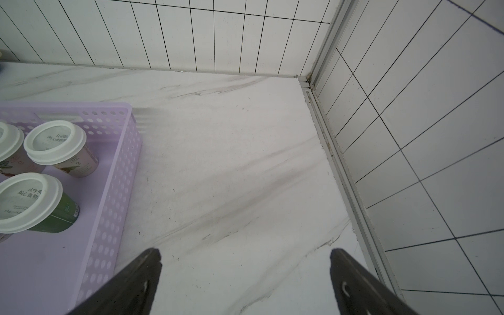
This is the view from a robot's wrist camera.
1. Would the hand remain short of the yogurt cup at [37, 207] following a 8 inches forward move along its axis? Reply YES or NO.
NO
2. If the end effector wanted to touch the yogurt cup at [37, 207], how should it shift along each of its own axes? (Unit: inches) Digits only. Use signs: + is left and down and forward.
+10.1, +2.4, +4.1
